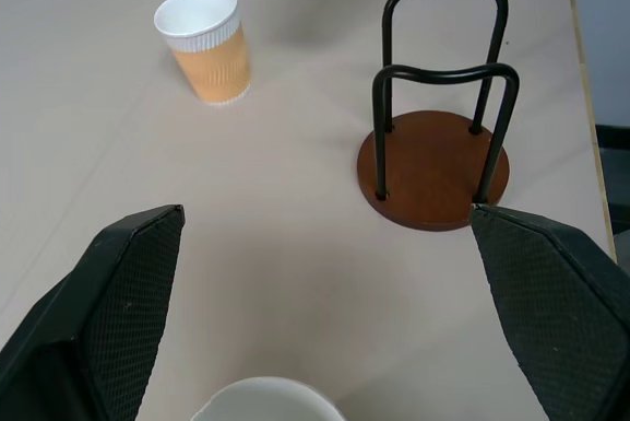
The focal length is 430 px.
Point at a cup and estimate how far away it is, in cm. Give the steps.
Location: (213, 59)
Edges: (179, 63), (240, 25)
Span in the image = √((240 - 179)² + (63 - 25)²) = 72 px
Real span ≈ 6.0 cm
Distance from the camera = focal length × real span / span in the image = 430 × 6.0 / 72 = 35.8 cm
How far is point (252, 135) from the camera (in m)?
0.372
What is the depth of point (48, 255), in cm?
34.0
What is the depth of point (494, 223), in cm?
9.3
